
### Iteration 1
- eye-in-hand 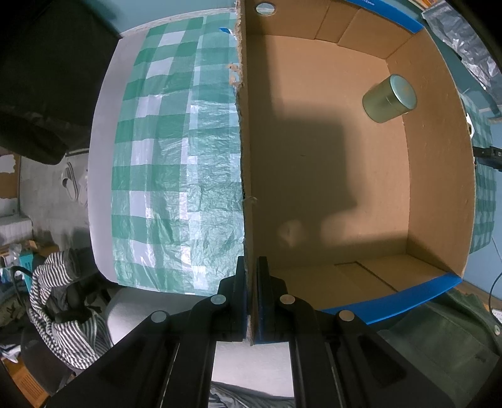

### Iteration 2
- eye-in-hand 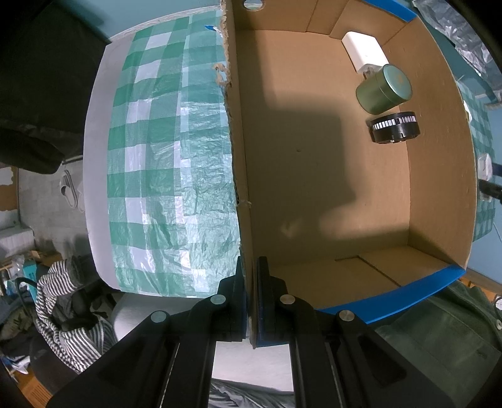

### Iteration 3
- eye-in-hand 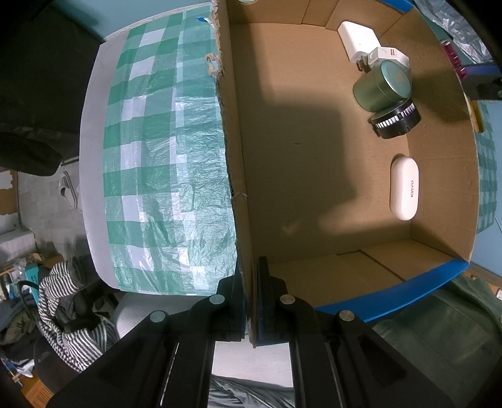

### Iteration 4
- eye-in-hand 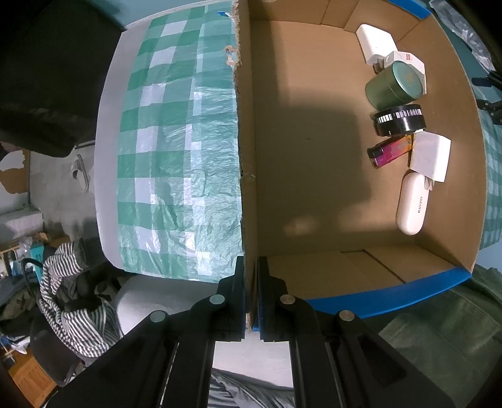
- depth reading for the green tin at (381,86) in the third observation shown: 4.8 inches
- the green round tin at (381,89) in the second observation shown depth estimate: 5.2 inches
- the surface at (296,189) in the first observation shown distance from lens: 7.7 inches
